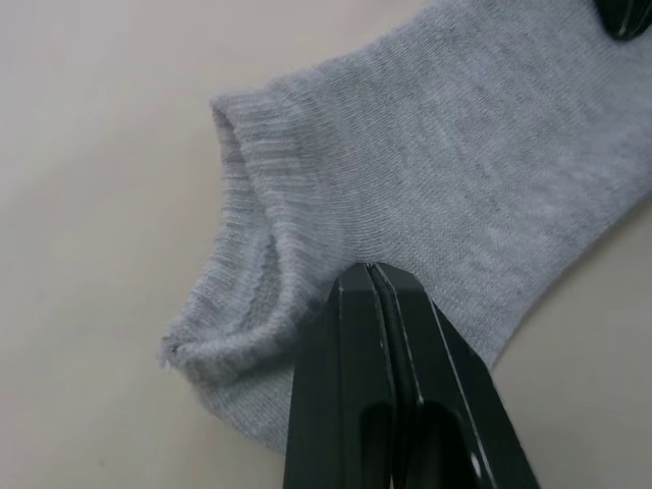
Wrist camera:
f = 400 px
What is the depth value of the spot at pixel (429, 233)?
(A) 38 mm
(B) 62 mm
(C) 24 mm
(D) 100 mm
(D) 100 mm
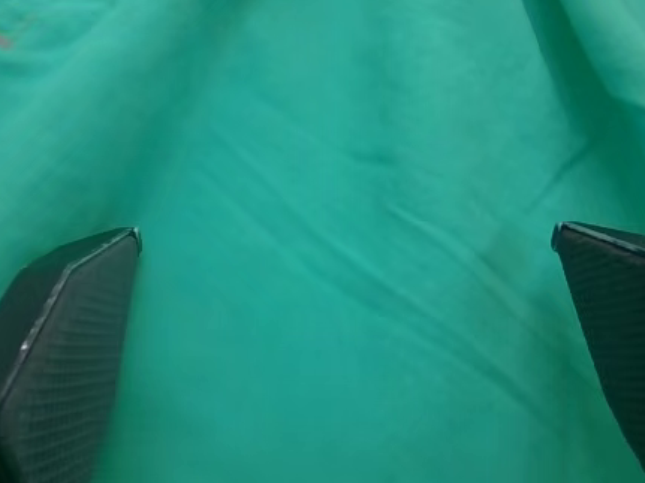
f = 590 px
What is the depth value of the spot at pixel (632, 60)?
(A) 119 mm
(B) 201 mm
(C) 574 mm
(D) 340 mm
(A) 119 mm
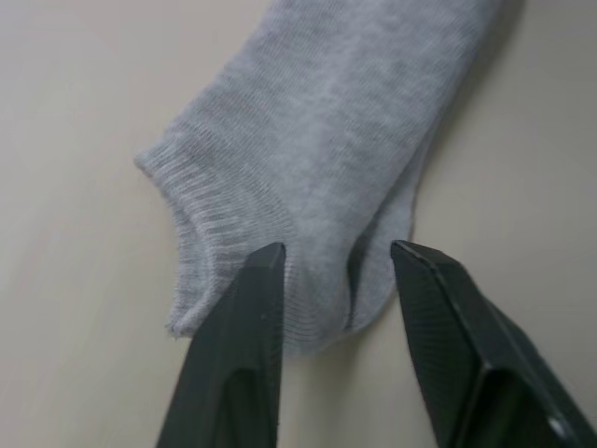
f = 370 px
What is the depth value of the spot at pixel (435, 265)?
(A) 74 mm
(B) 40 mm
(A) 74 mm
